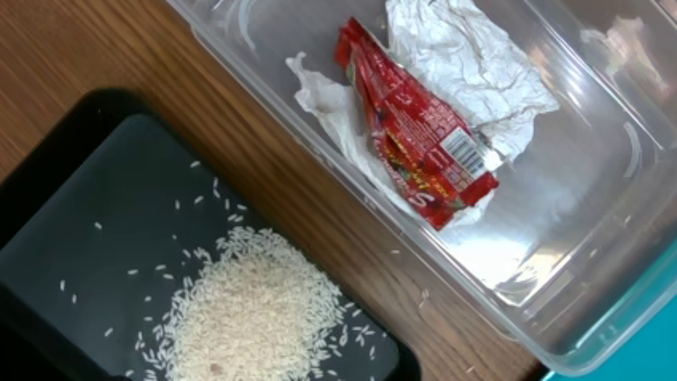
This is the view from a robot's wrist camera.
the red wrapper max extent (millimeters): 133
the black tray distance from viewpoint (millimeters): 340
